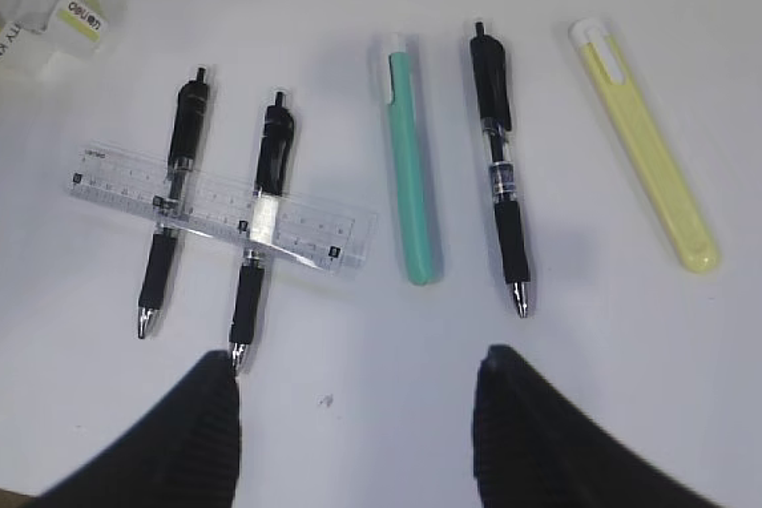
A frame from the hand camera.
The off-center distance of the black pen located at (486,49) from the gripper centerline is 7 cm to the right.
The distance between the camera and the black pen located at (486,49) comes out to 32 cm.
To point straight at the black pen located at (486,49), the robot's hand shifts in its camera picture up.
